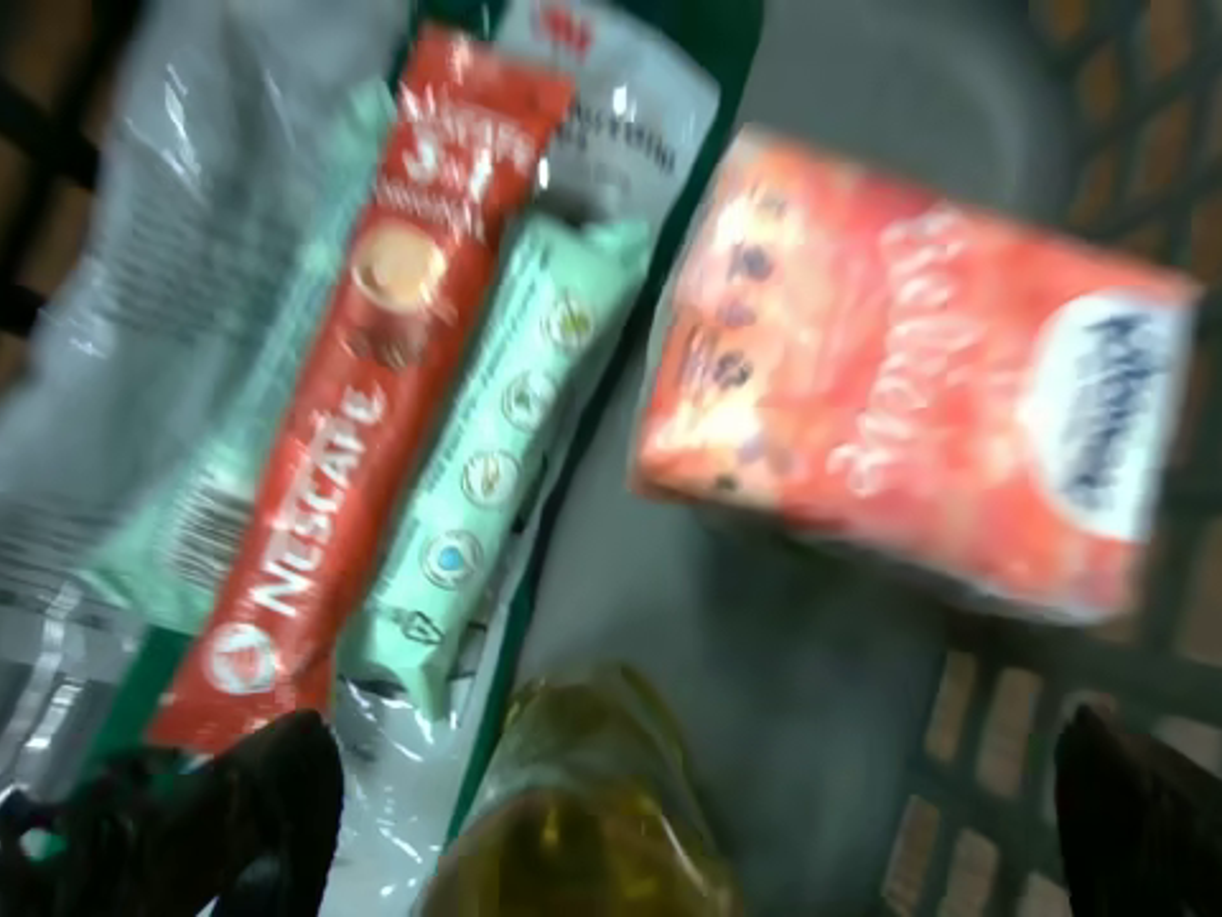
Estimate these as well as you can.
the red box seen at (907, 406) grip opening (meters)	0.05
true length of the red box seen at (907, 406) (meters)	0.07
lens-to-red coffee sachet seen at (350, 436) distance (meters)	0.16
farthest of the red box seen at (907, 406) and the pale green sachet seen at (490, 459)	pale green sachet
